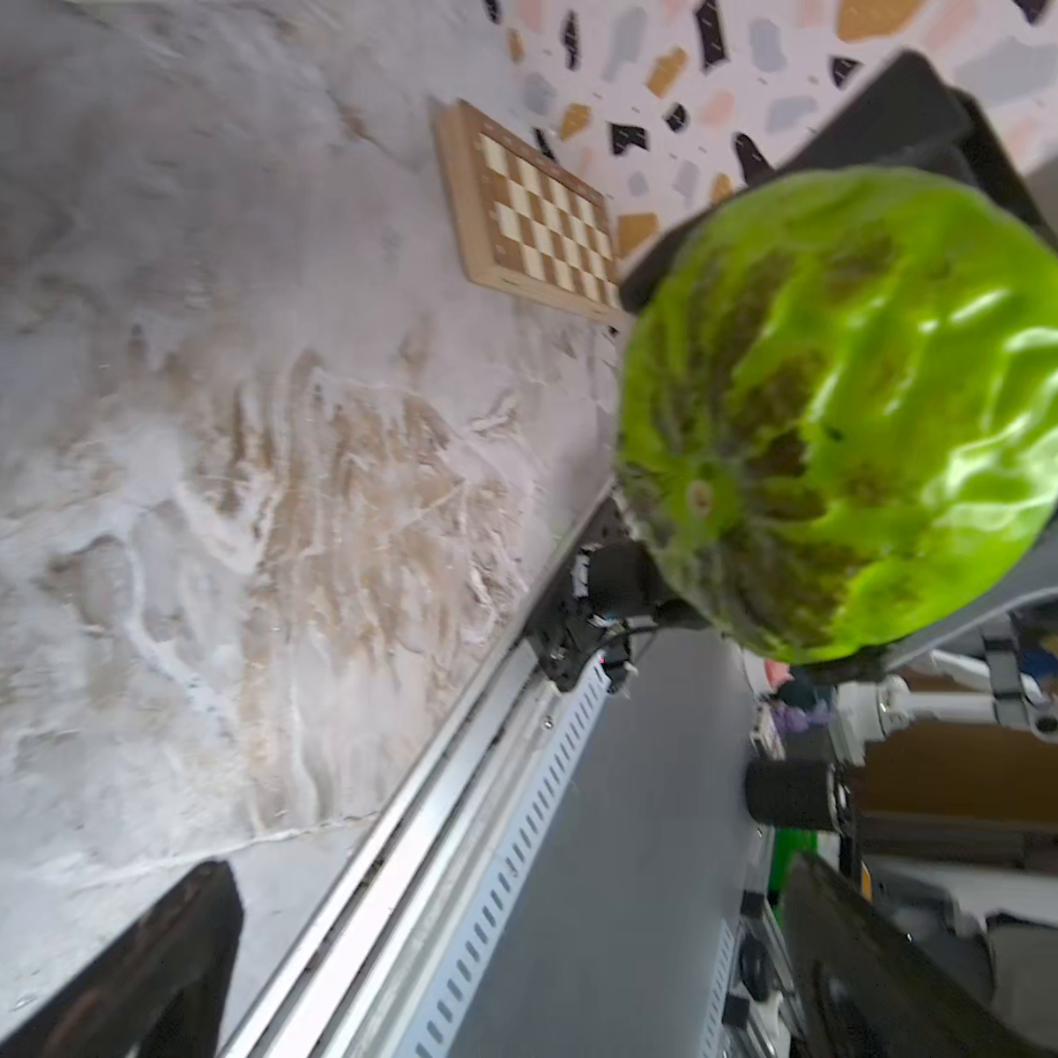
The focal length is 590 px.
[request] For this image, determine the depth of the held custard apple at column 859, row 413. Measure in centimetres. A rough figure will do. Just the number.
[reply] 7
[request] Could you tell me whether the held custard apple at column 859, row 413 would fit into a gap 8.6 centimeters wide? Return a boolean.
[reply] true
